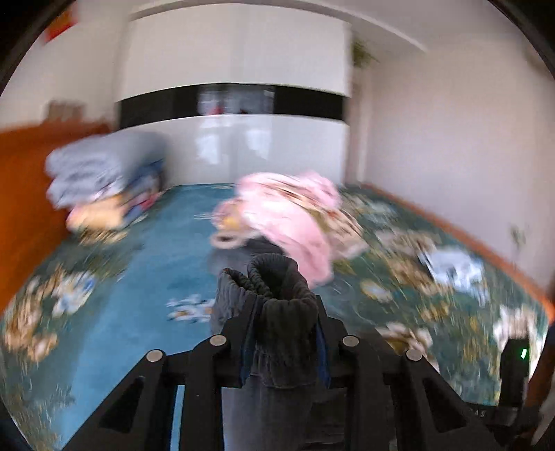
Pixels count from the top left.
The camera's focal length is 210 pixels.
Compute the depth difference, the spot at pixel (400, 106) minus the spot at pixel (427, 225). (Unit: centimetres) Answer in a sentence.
I'd say 113.4 cm.
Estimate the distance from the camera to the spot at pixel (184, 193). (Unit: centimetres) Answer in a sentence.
Its depth is about 124.9 cm.
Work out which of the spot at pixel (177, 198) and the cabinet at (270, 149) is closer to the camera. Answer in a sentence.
It's the spot at pixel (177, 198).
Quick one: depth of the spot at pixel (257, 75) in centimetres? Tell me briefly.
Somewhere near 136.9 cm.
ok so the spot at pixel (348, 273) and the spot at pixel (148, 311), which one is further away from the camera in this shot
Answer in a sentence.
That's the spot at pixel (348, 273).
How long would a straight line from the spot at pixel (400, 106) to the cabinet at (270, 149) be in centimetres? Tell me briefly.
Somewhere around 197.0 cm.
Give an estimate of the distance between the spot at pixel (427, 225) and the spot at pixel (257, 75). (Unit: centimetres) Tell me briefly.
About 167.5 cm, straight-line.
